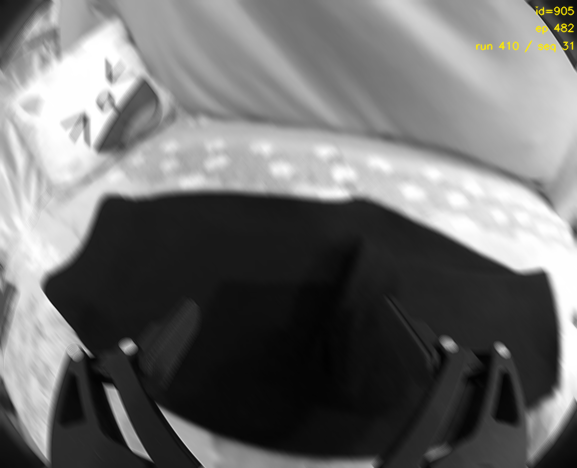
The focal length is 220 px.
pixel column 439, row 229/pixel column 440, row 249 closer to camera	pixel column 440, row 249
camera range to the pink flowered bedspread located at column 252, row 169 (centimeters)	31.5
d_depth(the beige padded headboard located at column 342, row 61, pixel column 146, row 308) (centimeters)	10.5
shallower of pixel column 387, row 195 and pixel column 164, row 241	pixel column 164, row 241
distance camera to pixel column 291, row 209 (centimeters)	21.1
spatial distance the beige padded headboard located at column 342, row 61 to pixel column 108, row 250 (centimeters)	39.6
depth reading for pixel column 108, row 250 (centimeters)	17.7
